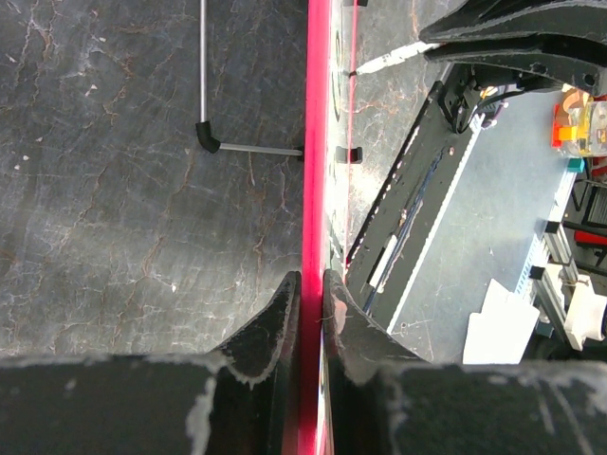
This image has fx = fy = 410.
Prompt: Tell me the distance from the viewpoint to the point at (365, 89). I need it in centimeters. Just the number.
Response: 43.8

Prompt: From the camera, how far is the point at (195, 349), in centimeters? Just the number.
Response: 33.8

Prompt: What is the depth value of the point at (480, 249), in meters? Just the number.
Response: 0.660

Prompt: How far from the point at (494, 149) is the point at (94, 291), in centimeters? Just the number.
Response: 61.1

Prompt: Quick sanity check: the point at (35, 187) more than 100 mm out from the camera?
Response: yes

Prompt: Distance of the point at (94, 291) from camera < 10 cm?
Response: no

